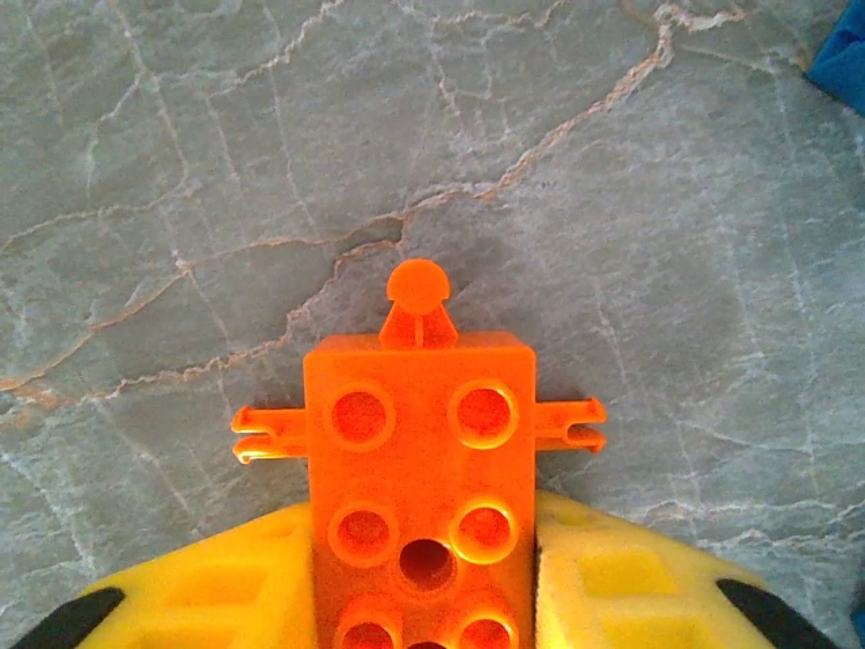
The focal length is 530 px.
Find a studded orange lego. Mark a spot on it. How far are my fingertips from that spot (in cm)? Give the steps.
Where the fingertips would meet: pixel (432, 522), depth ≈ 9.4 cm
Studded orange lego: pixel (422, 426), depth ≈ 7.2 cm
Forward = object depth - fingertip depth = 7.2 - 9.4 = -2.2 cm
Right of the fingertips ≈ -0.2 cm
Down from the fingertips ≈ -2.1 cm
Total distance = √(forward² + right² + down²) = √((-2.2)² + (-0.2)² + (-2.1)²) = 3.0 cm
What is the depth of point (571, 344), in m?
0.091
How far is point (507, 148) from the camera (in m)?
0.087
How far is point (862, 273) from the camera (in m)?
0.091
